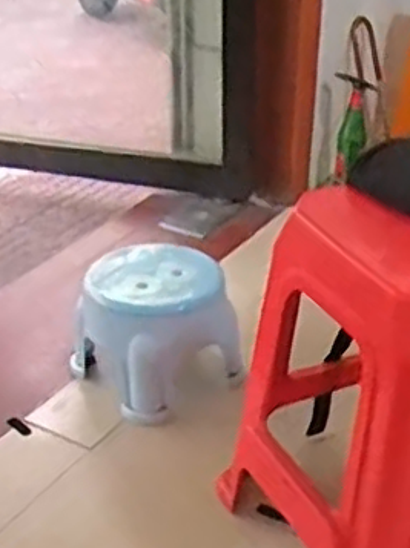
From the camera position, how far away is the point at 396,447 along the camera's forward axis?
0.913 m

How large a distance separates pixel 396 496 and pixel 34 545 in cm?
51.1

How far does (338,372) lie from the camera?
4.194ft

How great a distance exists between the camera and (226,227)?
6.340 feet

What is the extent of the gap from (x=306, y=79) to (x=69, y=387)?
96.1 centimetres

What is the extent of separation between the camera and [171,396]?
4.764 ft

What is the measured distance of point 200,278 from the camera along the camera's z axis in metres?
1.404

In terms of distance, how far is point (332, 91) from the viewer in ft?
6.919

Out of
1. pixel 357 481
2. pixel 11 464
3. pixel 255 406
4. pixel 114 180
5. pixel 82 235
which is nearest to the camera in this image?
pixel 357 481

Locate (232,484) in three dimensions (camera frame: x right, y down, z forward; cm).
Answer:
(3.9, 29.5, 120.4)

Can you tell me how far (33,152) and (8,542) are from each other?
3.767ft

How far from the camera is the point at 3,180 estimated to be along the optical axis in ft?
6.979

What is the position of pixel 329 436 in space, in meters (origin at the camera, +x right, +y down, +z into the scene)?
(0.197, 0.257, 1.361)

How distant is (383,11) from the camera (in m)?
2.824

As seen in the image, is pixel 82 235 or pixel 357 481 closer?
pixel 357 481

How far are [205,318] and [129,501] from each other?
32.8 cm

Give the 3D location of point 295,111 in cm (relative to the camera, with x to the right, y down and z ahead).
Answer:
(20.5, -36.0, 204.7)

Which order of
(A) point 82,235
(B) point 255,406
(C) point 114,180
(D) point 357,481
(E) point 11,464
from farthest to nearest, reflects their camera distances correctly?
(C) point 114,180, (A) point 82,235, (E) point 11,464, (B) point 255,406, (D) point 357,481

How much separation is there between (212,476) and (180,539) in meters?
0.118

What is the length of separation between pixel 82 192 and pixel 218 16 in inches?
19.28

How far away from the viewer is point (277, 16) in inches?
77.17

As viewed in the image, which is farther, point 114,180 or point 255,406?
point 114,180

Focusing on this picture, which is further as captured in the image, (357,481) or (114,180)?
(114,180)
